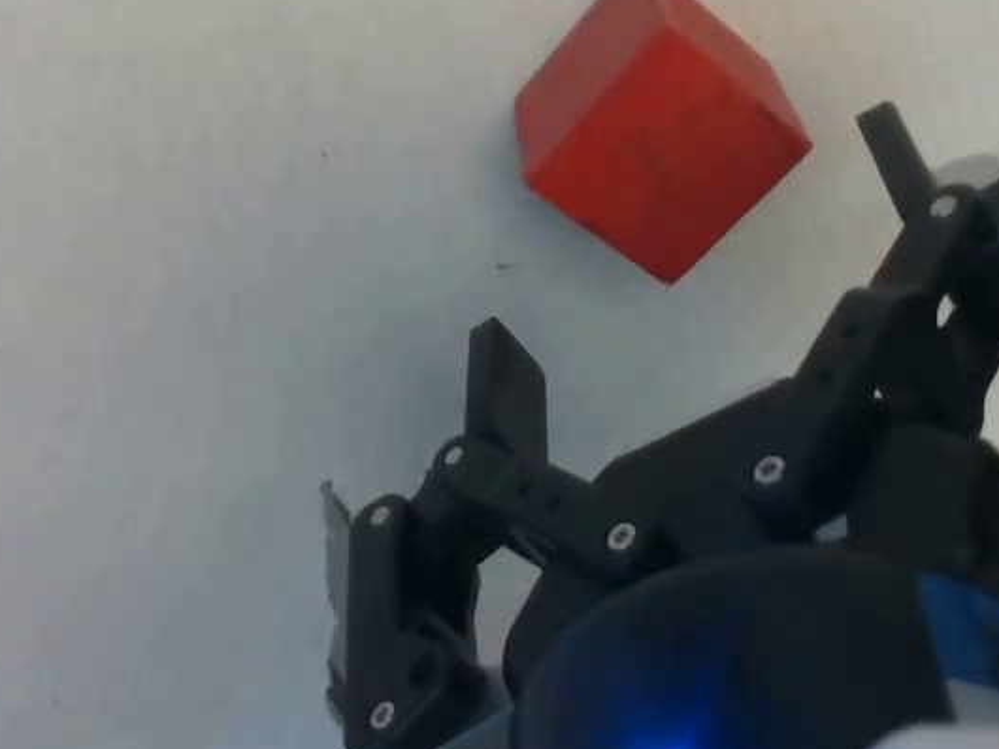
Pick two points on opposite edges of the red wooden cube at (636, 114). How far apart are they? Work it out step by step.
Real size ~ 6.6 cm
Endpoints: (559, 46), (747, 212)
Size in pixels = sqrt((747 - 559)**2 + (212 - 46)**2) = 251 px
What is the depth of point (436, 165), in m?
0.32
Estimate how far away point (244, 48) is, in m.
0.29
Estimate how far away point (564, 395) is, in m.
0.37
